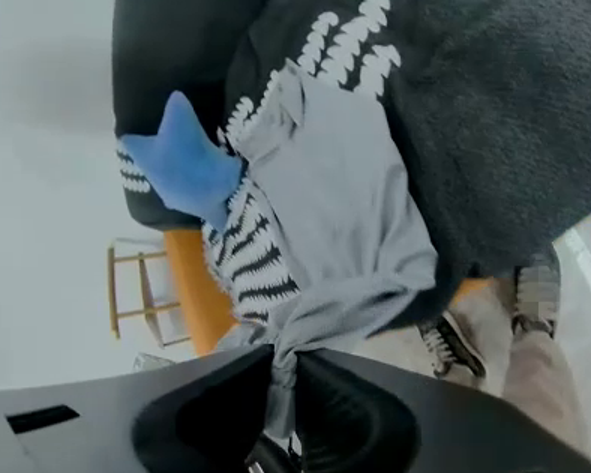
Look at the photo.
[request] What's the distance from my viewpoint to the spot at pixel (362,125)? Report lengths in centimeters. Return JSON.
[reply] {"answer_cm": 21.3}
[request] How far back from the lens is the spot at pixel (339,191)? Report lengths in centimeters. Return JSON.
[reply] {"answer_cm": 25.7}
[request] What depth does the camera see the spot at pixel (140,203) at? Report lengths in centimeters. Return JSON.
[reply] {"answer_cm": 66.0}
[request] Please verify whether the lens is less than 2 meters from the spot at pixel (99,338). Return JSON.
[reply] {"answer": true}
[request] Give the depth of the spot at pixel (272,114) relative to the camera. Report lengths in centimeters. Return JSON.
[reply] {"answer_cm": 33.6}
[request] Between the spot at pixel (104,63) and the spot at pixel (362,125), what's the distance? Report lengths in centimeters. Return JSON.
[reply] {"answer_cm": 58.9}
